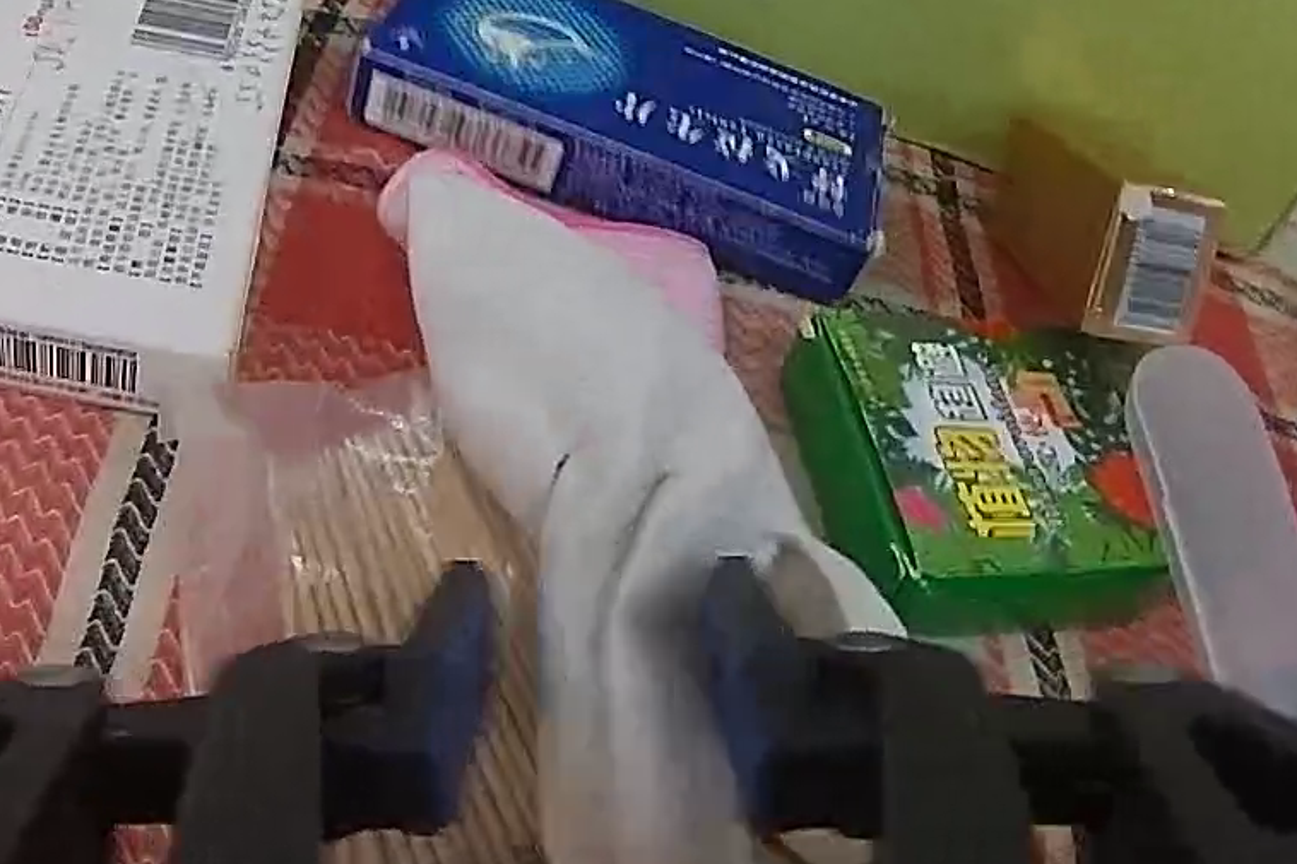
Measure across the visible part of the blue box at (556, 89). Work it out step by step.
True span ≈ 11.0 cm
Edges: (379, 21), (880, 215)
Span in the image = √((880 − 379)² + (215 − 21)²) = 537 px
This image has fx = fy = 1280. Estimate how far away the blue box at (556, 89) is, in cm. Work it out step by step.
Distance = focal length × true span / span in the image = 1280 × 11.0 / 537 = 26.2 cm
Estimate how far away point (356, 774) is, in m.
0.090
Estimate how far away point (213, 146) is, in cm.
21.8
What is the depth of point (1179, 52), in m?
0.285
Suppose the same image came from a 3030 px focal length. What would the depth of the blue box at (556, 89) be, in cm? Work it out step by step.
Distance = focal length × true span / span in the image = 3030 × 11.0 / 537 = 62.1 cm
